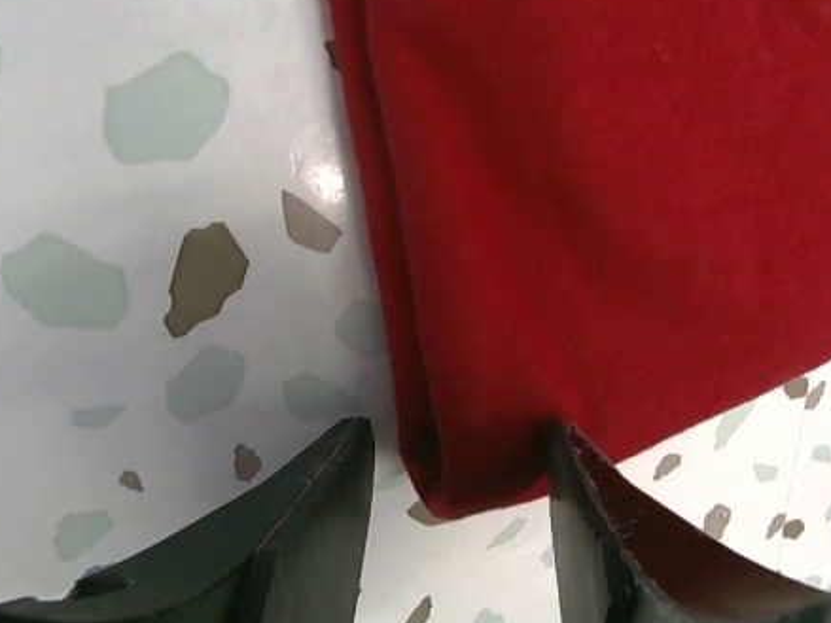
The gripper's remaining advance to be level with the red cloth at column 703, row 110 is 2 in.
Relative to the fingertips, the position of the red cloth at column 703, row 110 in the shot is higher.
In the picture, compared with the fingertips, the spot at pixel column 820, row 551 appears lower.
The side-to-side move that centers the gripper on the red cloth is 2 in right.
